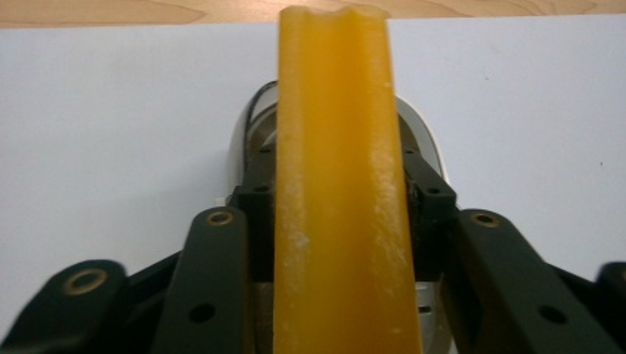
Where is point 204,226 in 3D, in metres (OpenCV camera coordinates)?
(-0.025, 0.011, 0.073)

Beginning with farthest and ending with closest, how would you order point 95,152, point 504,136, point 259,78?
1. point 504,136
2. point 259,78
3. point 95,152

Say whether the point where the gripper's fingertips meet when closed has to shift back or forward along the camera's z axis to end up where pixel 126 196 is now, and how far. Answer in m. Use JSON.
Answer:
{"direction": "forward", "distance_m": 0.046}

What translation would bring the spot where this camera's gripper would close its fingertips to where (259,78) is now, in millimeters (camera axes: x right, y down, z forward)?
(-37, -54, 82)

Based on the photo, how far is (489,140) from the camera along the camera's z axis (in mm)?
208

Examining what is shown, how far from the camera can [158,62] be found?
17.8 centimetres

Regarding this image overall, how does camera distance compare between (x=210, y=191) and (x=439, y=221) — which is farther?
(x=210, y=191)

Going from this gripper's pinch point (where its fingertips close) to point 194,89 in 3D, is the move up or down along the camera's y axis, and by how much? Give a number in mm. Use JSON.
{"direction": "up", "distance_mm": 44}

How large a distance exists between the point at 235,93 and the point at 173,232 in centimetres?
8.3

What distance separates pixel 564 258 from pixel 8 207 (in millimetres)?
297

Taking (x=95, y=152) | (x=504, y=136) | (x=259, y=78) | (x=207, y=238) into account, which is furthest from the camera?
(x=504, y=136)

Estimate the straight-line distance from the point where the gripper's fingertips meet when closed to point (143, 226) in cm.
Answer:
10.0

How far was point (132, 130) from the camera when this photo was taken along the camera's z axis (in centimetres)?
16.4

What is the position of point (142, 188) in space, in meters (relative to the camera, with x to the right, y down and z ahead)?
(-0.084, 0.005, 0.157)

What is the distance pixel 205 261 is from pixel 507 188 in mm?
198

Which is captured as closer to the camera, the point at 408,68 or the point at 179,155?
the point at 179,155

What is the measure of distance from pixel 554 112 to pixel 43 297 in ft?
0.945

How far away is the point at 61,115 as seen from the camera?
15.9 cm

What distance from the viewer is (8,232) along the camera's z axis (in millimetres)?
140

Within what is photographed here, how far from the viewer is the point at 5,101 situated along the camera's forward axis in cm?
15.6

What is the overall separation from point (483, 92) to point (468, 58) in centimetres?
2.8

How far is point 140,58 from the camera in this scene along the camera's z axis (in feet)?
0.578

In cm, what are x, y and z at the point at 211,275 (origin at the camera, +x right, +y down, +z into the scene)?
(-1.9, 1.8, 5.9)

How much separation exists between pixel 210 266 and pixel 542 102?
260 mm

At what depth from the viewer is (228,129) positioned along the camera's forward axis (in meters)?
0.176

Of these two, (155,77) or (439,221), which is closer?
(439,221)

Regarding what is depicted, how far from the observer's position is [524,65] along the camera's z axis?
237 mm
